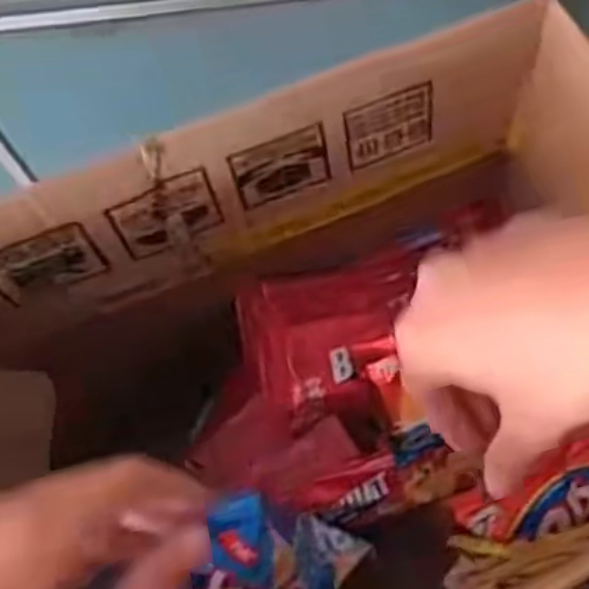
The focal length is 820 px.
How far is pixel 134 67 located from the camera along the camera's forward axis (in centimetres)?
77.8

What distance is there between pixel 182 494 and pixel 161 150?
0.473 ft

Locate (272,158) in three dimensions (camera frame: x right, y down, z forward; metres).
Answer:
(-0.009, -0.066, 0.394)

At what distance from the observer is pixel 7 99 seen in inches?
28.50

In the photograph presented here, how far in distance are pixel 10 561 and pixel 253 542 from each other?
169 mm

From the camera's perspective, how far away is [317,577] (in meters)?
0.458

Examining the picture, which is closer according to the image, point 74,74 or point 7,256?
point 7,256

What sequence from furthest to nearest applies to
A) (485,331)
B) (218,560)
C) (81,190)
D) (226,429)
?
(226,429), (218,560), (81,190), (485,331)

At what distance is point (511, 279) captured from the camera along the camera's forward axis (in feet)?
0.828

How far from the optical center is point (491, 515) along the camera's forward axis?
0.446 metres

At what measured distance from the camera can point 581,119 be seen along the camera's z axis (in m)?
0.364

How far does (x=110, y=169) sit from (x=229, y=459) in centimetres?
24.0

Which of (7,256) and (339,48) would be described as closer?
(7,256)

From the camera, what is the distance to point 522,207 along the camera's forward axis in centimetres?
48.3

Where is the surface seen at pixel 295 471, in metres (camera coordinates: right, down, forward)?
(0.003, 0.103, 0.495)

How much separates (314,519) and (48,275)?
0.682ft

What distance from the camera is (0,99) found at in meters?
0.722

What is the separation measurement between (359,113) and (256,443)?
0.240m

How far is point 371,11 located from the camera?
806 mm

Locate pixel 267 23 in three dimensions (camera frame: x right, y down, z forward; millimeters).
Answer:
(-25, -268, 804)

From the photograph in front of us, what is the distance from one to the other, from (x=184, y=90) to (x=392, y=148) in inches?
17.25

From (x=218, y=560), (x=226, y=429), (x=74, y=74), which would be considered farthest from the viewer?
(x=74, y=74)
